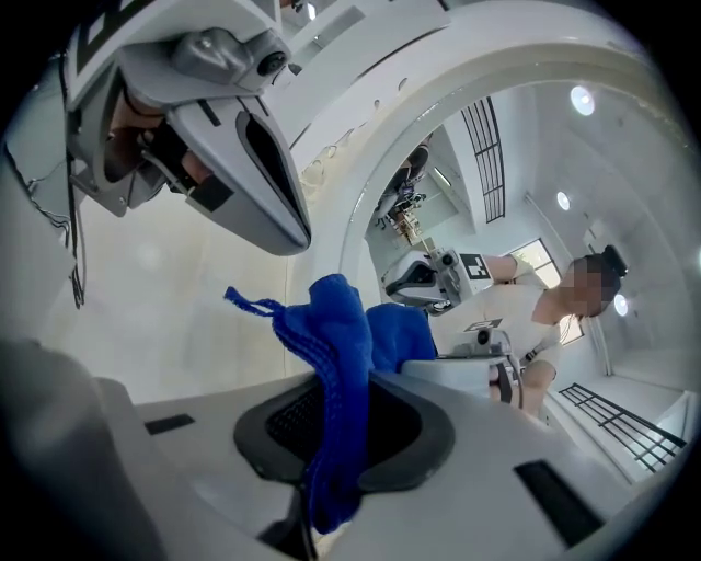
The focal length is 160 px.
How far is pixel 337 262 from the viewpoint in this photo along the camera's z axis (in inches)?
7.57

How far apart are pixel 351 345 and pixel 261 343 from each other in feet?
0.550

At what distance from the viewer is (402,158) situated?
0.637 ft

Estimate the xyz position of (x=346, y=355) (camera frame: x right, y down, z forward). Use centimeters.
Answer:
(-0.2, 3.8, 8.5)

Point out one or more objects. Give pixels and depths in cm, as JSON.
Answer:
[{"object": "cloth", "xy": [334, 361], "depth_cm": 8.6}]

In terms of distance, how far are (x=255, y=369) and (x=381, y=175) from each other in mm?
302

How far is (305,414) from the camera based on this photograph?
0.070 metres

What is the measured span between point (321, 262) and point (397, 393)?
15.7 centimetres

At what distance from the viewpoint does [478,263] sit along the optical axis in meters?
0.245

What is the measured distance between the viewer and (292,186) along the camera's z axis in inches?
3.90

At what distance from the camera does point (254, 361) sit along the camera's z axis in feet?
0.602

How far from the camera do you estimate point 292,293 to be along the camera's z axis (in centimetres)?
21.1

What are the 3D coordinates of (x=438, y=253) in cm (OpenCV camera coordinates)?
(14.8, -5.2, 25.6)

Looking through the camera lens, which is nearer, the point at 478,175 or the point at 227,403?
the point at 227,403

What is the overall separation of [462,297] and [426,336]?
14.0cm

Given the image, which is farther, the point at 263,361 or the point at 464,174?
the point at 464,174

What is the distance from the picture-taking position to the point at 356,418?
0.071 metres

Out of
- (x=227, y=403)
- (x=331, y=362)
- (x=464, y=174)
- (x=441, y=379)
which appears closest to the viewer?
(x=227, y=403)
